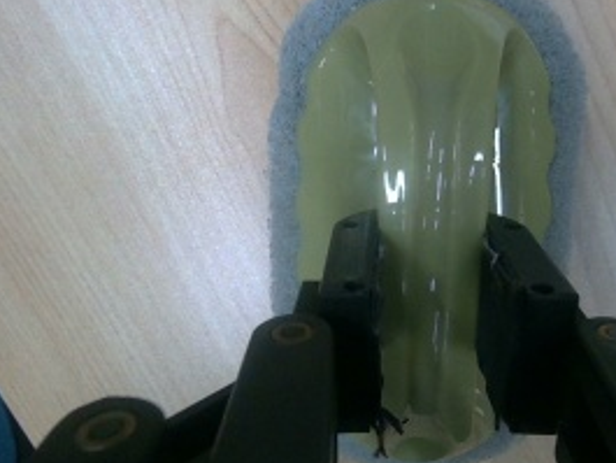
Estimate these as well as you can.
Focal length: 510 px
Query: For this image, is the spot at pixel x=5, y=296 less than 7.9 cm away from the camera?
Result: No.
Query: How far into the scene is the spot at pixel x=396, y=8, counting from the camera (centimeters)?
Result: 9.2 cm.
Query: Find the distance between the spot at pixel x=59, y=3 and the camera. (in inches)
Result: 6.4 in.
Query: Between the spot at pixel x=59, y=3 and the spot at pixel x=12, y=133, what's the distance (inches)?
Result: 1.7 in.
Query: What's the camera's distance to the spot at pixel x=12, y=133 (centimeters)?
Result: 17.1 cm.
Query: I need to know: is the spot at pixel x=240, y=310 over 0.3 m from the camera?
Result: No.
